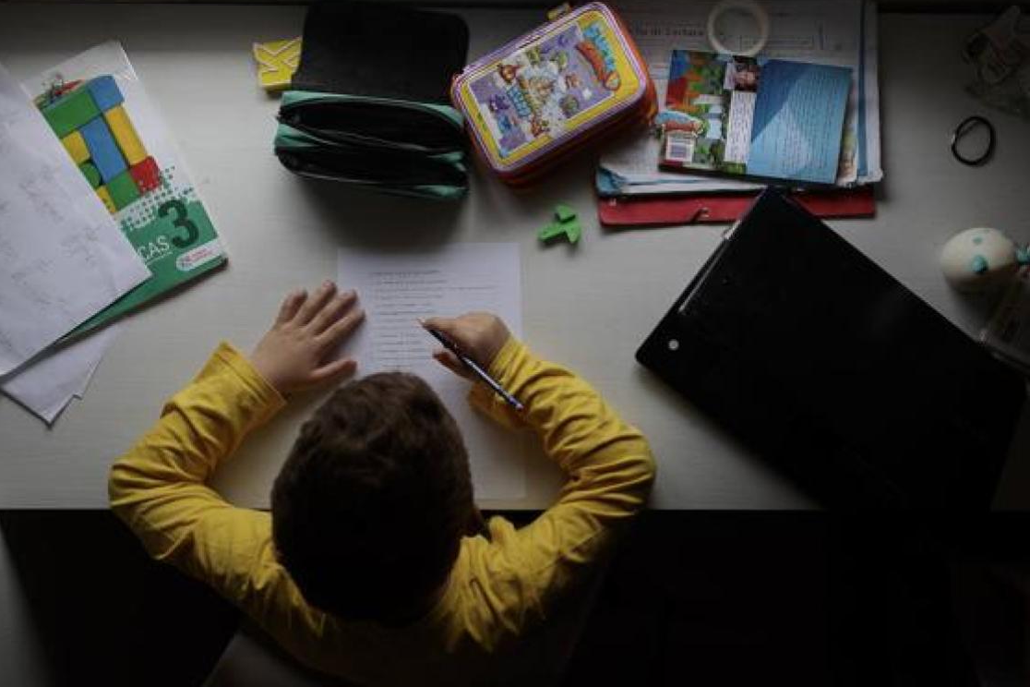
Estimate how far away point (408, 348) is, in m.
0.97
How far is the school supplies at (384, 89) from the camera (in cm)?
96.7
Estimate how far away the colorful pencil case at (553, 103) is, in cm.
95.4
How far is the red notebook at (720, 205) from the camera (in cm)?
97.2
